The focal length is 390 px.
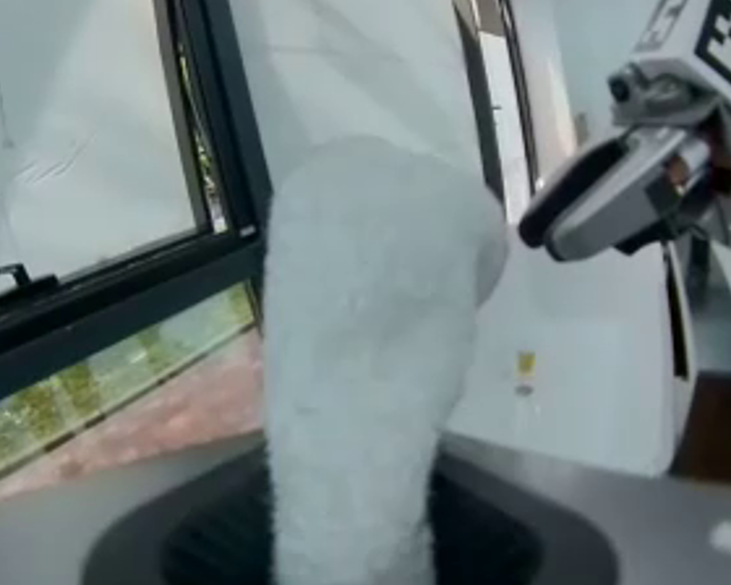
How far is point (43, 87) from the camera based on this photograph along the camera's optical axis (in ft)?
1.51

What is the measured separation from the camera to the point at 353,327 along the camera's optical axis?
0.252 ft

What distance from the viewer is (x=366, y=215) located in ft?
0.26

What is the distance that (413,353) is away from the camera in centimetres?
8.0

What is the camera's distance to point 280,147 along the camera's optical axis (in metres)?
0.81

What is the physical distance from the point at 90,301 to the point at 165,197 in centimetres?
29.3

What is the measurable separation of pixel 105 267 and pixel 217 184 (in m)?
0.26

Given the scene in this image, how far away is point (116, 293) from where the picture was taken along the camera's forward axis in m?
0.53

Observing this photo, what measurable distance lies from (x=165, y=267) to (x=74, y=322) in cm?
17.0

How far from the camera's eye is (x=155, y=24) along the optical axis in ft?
1.94

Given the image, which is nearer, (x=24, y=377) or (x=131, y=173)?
(x=24, y=377)

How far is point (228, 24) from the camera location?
62.2 cm

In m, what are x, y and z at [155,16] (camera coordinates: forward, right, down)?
(0.587, -0.406, -0.534)

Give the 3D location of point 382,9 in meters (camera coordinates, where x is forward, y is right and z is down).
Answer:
(1.040, 0.072, -0.876)

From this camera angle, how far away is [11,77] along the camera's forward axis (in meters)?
0.41

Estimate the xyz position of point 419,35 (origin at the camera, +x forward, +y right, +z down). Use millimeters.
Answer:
(1222, 211, -905)

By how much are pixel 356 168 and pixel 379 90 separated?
1.14m

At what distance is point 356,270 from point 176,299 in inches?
24.30

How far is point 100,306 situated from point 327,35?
83.3cm
